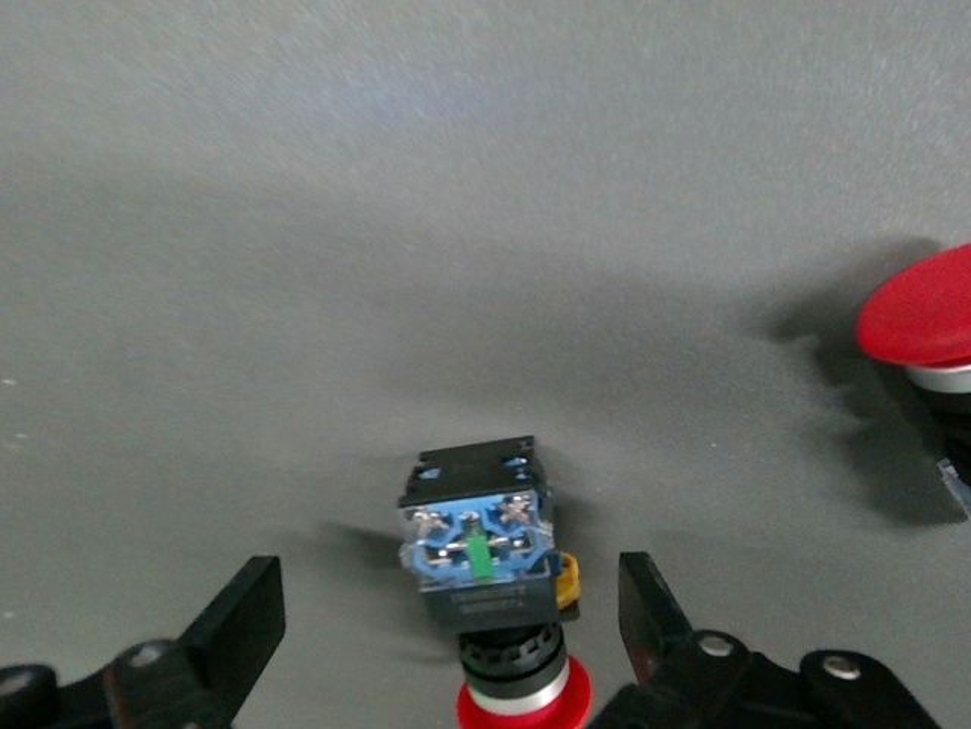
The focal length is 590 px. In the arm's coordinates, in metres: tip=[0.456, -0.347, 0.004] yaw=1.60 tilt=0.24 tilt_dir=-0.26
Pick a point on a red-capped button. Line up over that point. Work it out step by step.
Red-capped button: at (481, 568)
Where the gripper would land: (453, 593)
Offset right in the picture ≈ 0.010 m
Offset up in the picture ≈ 0.023 m
Picture right, in the arm's axes = (cos(yaw), sin(yaw)) = (cos(1.60), sin(1.60)) = (-0.029, 1.000)
Picture up, in the arm's axes = (-sin(yaw), cos(yaw)) = (-1.000, -0.029)
Move = offset right × picture right + offset up × picture up = 0.010 × (-0.029, 1.000) + 0.023 × (-1.000, -0.029) = (-0.023, 0.009) m
Goal = tip + move = (0.456, -0.347) + (-0.023, 0.009) = (0.433, -0.338) m
Length of the move = √((-0.023)² + 0.009²) = 0.025 m
Lined up before moving (within 0.02 m)? 0.025 ≥ 0.02, so no
